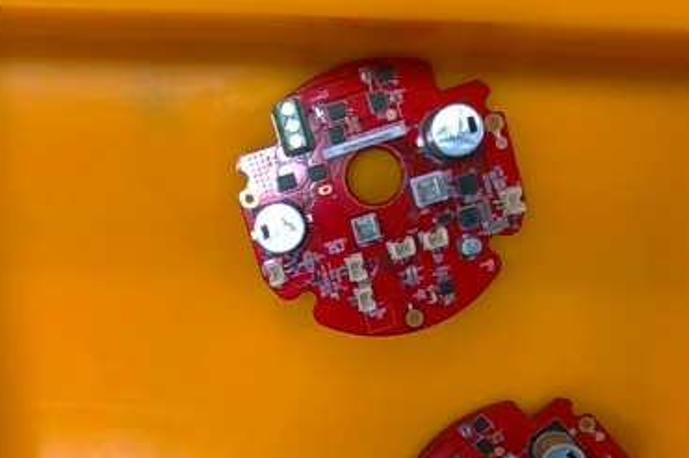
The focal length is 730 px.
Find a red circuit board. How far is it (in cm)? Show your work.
Pixel: (433, 249)
Opposite edges: (249, 230), (515, 163)
Apparent size = √((515 - 249)² + (230 - 163)²) = 274 px
Real size ≈ 9.1 cm
Depth = focal length · real size / apparent size = 730 · 9.1 / 274 = 24.2 cm
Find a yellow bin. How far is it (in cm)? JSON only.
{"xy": [71, 368], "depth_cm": 27.9}
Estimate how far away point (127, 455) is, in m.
0.291
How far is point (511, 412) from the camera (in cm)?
27.6
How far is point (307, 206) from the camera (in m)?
0.246
